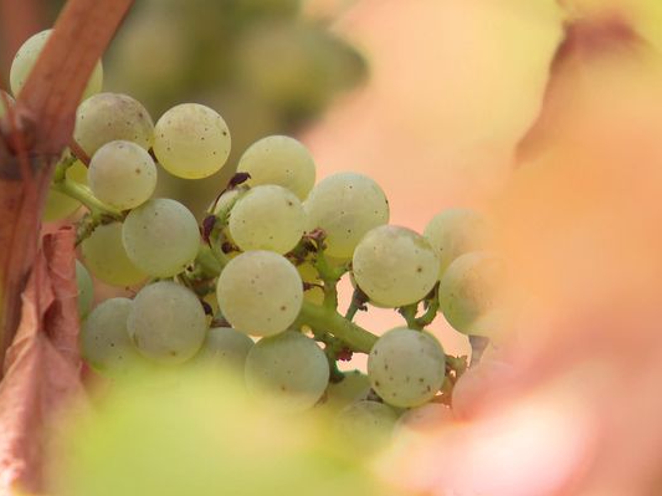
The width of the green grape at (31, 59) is 0.6 inches.
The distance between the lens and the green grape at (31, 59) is 8.6 inches.
